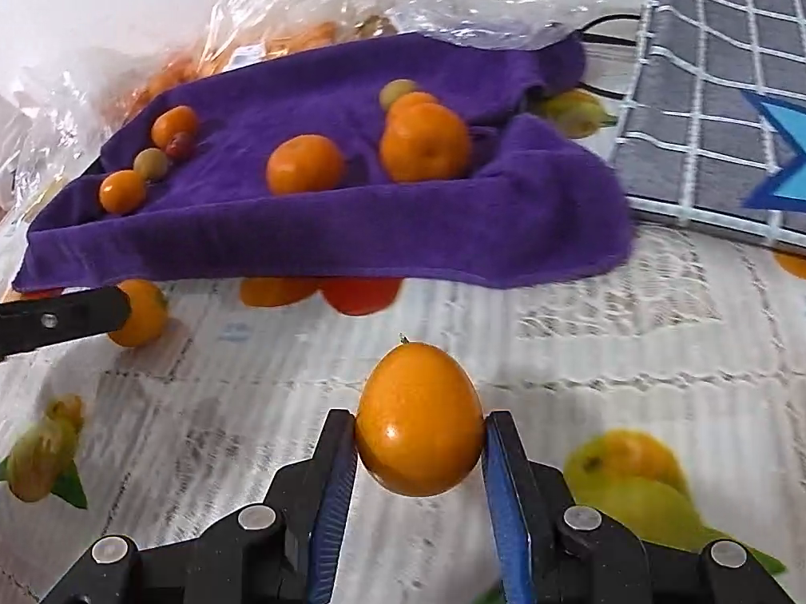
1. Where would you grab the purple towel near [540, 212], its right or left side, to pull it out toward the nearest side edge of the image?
Right
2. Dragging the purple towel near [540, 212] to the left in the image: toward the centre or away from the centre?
Toward the centre
